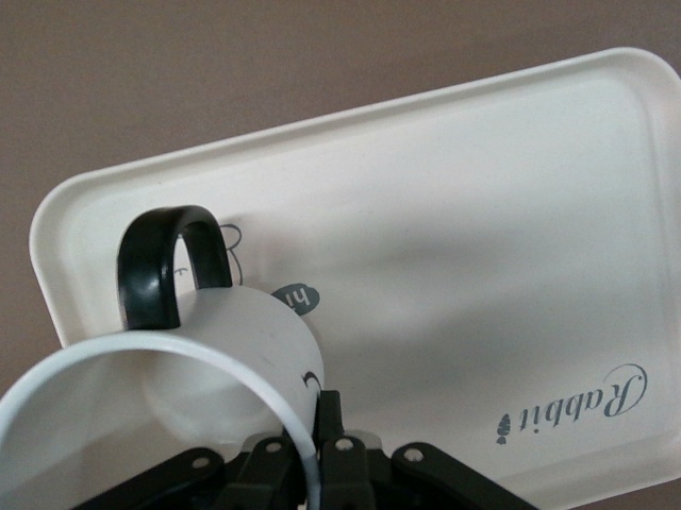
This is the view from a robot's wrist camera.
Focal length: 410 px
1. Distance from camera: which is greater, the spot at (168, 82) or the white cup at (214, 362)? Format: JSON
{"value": "spot at (168, 82)"}
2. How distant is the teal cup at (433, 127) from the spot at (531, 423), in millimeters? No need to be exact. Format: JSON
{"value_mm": null}
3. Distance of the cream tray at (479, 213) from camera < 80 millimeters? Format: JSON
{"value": false}
